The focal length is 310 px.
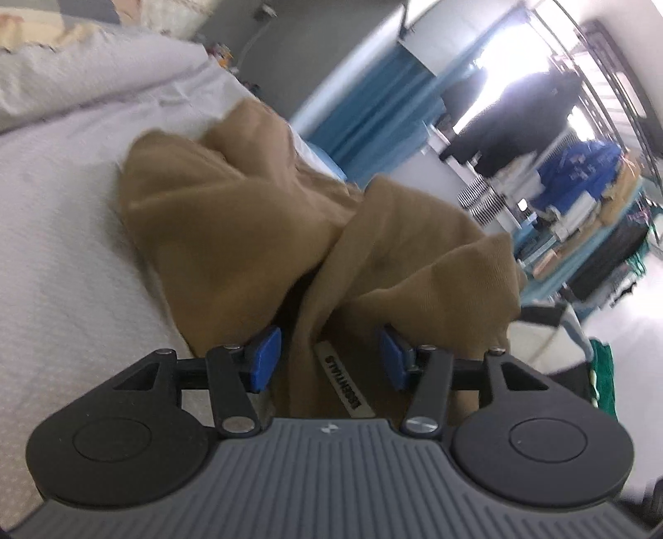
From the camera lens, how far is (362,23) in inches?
44.24

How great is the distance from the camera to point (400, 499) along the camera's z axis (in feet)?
0.134

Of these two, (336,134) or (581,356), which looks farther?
(336,134)

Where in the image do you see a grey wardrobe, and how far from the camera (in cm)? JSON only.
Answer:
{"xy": [315, 54], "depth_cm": 121.5}

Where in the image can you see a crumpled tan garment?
(257,223)

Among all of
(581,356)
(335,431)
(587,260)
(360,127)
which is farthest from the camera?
(360,127)

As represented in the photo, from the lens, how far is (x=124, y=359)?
14.3 cm

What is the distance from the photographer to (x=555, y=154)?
1.522 m

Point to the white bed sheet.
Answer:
[54,232]

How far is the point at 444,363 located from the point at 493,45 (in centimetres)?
249.8

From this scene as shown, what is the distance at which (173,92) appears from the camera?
42.2 cm

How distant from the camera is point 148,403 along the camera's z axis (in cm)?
6.1

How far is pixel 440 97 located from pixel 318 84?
112.6 centimetres

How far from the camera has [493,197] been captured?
71.70 inches

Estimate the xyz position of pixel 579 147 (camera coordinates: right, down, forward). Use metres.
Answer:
(1.512, -0.708, 1.362)

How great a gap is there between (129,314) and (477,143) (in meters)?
1.510

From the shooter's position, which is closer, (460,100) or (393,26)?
(393,26)

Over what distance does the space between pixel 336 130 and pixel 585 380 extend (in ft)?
7.129

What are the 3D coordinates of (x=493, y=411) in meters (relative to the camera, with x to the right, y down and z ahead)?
(0.038, 0.035, 0.060)

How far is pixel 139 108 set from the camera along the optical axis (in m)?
0.336
